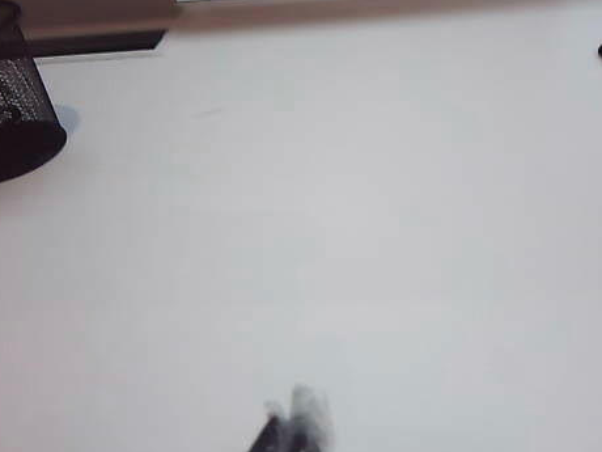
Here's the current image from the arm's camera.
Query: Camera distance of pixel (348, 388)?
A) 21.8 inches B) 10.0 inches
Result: B)
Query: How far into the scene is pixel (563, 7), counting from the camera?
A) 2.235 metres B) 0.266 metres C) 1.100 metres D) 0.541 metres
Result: D)
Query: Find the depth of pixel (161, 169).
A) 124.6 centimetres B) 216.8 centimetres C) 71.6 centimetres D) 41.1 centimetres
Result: D)
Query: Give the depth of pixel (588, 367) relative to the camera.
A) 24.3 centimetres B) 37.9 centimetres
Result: A)
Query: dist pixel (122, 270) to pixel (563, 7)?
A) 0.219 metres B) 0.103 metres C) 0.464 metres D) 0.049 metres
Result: C)
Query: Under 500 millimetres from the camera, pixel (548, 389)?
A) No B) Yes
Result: B)
